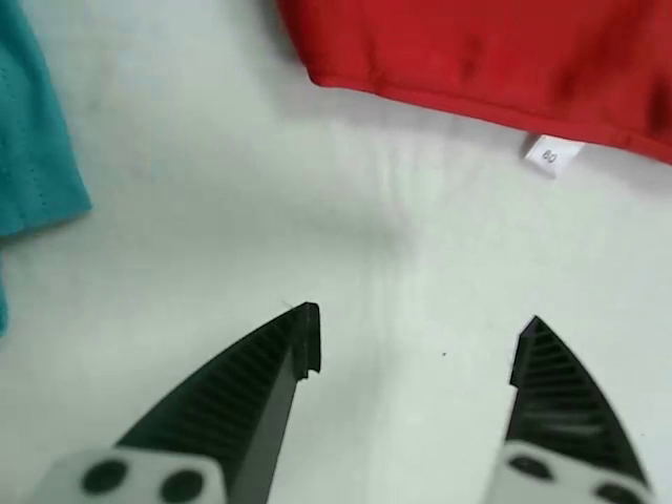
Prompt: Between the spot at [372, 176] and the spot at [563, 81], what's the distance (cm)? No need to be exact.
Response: 6 centimetres.

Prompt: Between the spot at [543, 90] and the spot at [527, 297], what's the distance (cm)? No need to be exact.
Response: 7 centimetres.

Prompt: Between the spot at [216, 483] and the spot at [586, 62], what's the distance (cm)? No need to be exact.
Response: 14 centimetres.

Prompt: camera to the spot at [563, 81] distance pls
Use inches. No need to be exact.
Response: 5 inches.

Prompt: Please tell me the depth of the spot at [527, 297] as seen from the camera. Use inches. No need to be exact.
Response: 6 inches.

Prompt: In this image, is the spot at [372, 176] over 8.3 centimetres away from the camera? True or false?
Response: True.

